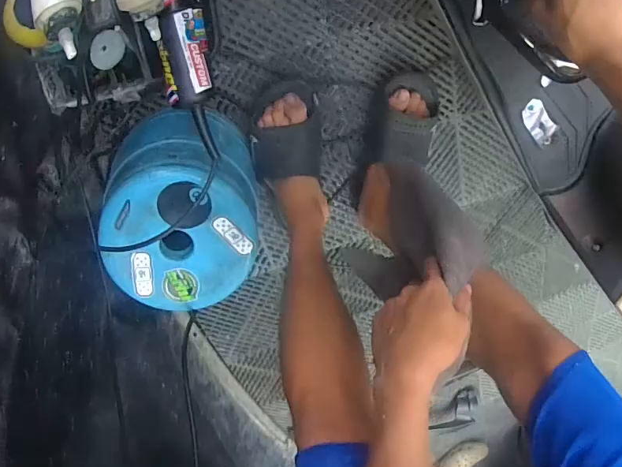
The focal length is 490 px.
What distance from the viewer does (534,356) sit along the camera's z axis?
43.3 centimetres

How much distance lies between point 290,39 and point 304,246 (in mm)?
312

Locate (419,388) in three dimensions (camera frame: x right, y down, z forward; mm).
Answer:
(83, 125, 371)

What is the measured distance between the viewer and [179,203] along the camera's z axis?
1.987ft

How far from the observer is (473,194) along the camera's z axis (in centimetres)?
91.1

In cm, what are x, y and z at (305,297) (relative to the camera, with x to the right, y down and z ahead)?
(-0.8, 7.7, 59.6)

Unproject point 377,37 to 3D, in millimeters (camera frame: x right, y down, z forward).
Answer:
(88, -305, 714)

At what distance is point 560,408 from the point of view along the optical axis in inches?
15.12

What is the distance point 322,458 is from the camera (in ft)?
1.325

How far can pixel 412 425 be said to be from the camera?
35.8 centimetres

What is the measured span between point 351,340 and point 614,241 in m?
0.344

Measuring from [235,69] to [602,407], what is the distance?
672 mm

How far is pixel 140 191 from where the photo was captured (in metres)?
0.593

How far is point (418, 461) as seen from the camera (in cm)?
35.0

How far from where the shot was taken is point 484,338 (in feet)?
1.700
